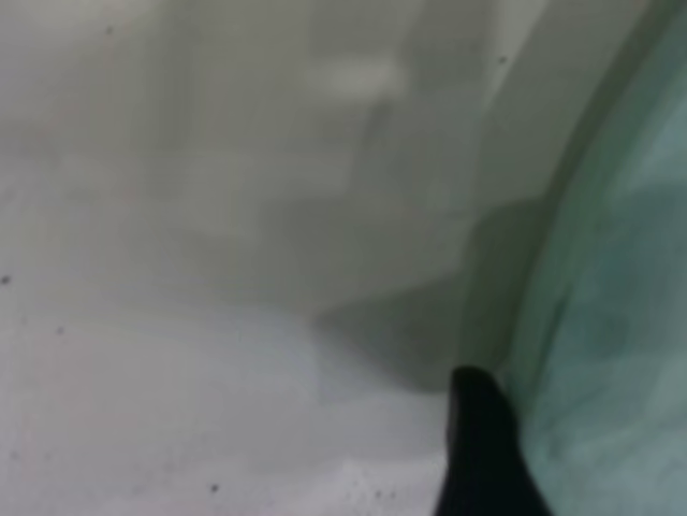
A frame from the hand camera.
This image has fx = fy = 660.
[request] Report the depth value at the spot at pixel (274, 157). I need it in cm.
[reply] I'd say 10.5 cm.
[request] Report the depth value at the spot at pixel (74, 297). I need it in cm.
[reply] I'd say 10.9 cm.
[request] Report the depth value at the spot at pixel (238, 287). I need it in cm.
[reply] I'd say 11.4 cm.
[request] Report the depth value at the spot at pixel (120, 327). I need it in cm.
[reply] I'd say 11.2 cm.
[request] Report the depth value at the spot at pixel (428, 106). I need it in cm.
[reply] I'd say 10.6 cm.
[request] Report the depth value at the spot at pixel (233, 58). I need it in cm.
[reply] I'd say 9.7 cm.
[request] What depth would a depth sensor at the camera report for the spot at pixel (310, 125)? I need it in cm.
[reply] 10.4 cm, roughly.
